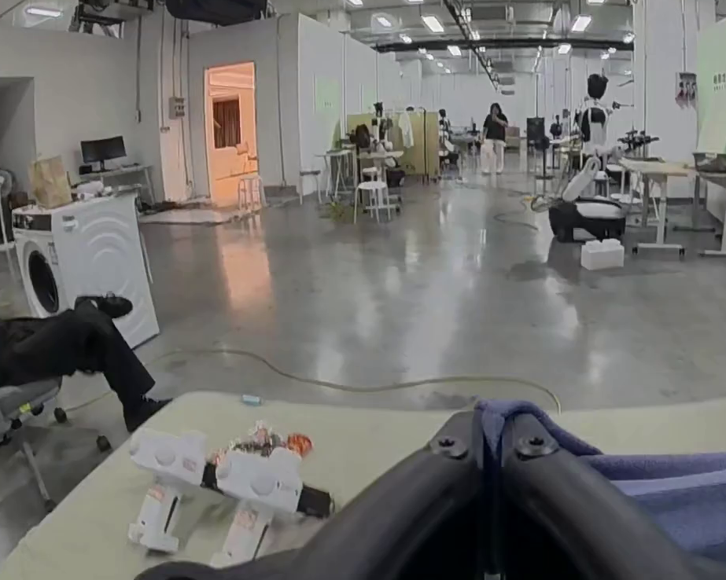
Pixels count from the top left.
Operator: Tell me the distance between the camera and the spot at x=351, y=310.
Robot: It's 2.84 metres away.
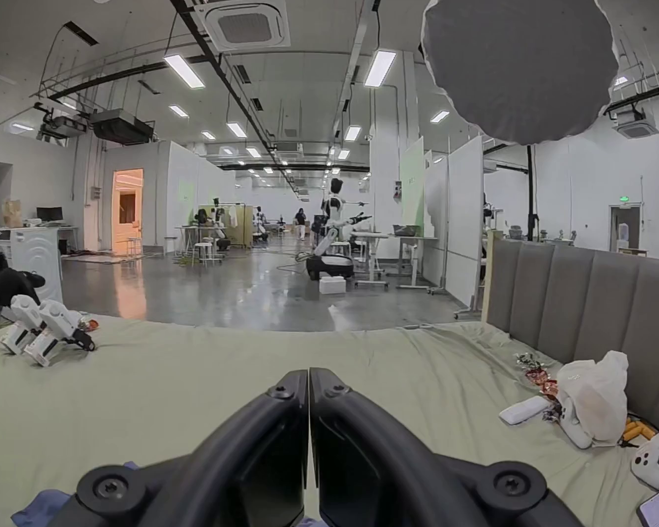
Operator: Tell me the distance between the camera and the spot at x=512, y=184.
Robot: It's 7.61 metres away.
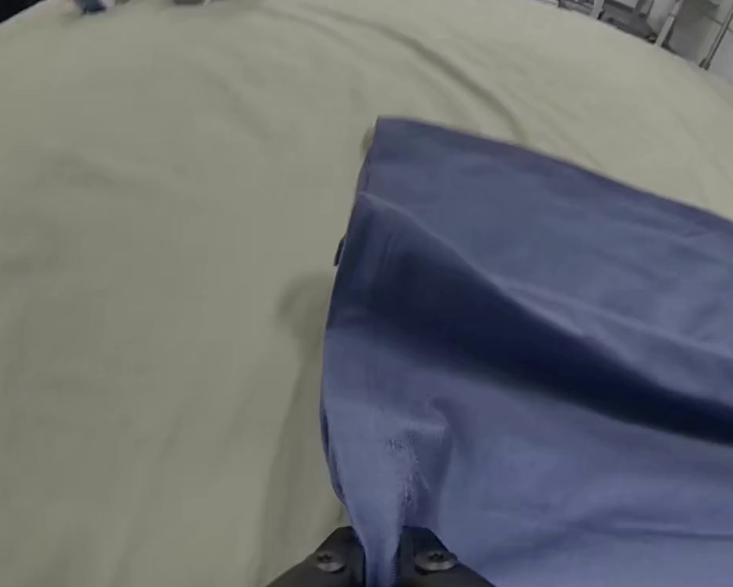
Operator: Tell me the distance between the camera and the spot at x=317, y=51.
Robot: It's 0.38 metres away.
